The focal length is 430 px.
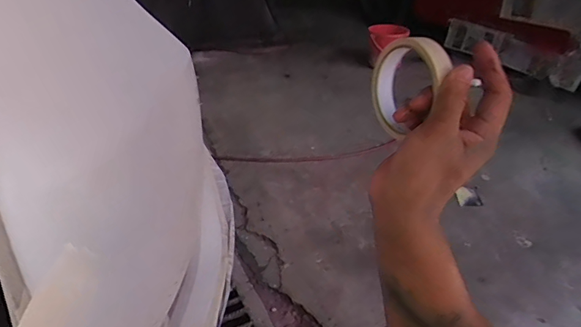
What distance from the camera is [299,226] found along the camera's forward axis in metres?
1.438

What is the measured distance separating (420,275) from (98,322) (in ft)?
0.879

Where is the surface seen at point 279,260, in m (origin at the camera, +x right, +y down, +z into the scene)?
(-0.033, 0.296, 1.306)

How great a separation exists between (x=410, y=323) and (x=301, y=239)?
103.0 centimetres

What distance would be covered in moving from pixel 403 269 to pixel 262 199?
46.81 inches

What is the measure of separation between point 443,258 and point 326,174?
50.29 inches

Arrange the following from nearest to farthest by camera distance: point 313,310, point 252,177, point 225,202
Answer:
point 225,202, point 313,310, point 252,177

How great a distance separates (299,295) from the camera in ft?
3.937

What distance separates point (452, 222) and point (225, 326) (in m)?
0.815

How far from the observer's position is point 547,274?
140.6 centimetres

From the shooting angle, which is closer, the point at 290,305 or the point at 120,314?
the point at 120,314

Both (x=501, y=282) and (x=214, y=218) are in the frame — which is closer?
(x=214, y=218)

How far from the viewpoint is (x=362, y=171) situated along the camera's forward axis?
1.615m

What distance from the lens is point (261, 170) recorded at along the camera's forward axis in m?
1.627

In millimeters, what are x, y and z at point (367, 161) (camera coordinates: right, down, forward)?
(297, -6, 1645)

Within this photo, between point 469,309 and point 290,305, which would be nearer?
point 469,309

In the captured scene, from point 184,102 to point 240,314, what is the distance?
817mm

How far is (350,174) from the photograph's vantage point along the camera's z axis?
64.80 inches

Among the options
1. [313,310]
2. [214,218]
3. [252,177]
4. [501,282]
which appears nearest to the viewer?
[214,218]

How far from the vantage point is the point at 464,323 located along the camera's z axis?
0.366 meters

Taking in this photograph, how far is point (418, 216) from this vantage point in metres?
0.347

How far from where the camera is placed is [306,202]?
1520mm

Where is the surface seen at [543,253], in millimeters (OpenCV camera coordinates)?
(877, 313, 1486)
